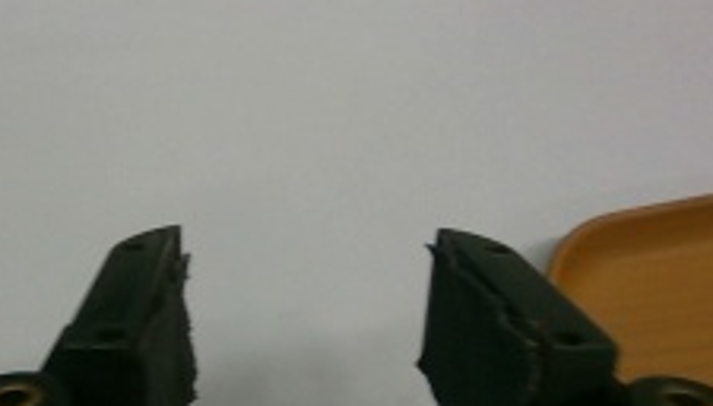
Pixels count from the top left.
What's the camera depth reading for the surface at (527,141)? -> The surface at (527,141) appears at a camera distance of 22.9 centimeters.
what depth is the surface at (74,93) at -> The surface at (74,93) has a depth from the camera of 21.3 centimeters.
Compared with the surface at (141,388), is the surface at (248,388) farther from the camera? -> yep
